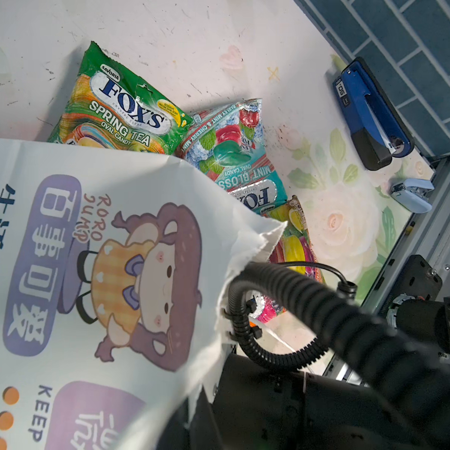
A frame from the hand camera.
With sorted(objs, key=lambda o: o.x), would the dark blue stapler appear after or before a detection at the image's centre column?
After.

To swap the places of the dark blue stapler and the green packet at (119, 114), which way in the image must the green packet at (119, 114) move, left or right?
Right.

